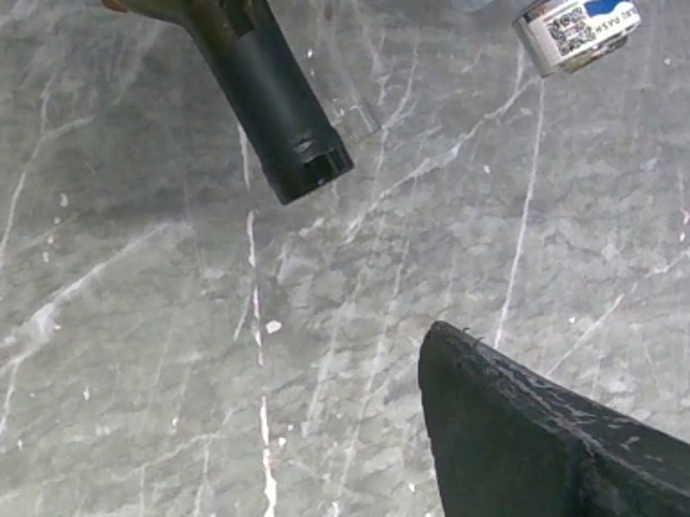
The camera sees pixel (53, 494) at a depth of 13.9 in.
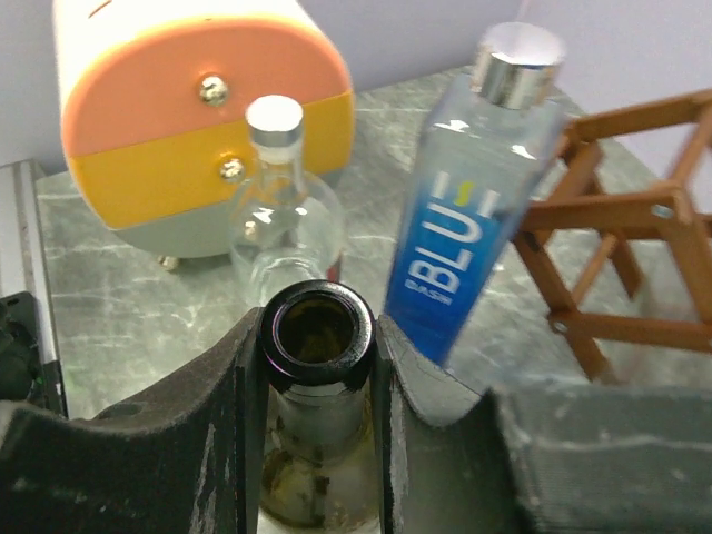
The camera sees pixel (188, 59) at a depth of 12.4 in.
